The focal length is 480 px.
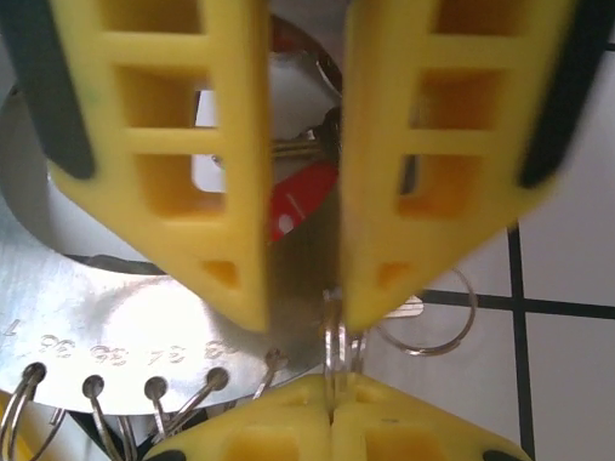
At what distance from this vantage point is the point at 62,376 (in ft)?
0.296

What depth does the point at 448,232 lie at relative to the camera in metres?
0.064

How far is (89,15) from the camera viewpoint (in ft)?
0.151

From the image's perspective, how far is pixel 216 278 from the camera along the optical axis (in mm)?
69

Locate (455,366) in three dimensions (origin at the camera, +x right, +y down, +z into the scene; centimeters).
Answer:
(4.0, 3.7, 12.8)

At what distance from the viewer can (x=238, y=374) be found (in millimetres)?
92

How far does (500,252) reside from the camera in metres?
0.140

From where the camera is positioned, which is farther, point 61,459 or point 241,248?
point 61,459

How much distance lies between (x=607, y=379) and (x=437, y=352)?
0.051m

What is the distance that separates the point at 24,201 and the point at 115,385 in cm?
5.5

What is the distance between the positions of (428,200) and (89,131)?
44mm

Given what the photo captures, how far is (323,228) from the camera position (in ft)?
0.363

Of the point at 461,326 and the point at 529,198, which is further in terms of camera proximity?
the point at 461,326

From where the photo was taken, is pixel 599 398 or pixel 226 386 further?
pixel 599 398

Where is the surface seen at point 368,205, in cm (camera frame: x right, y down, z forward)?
(0.8, -0.3, 6.2)

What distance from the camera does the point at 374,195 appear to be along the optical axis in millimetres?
61

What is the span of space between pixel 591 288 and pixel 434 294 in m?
0.050
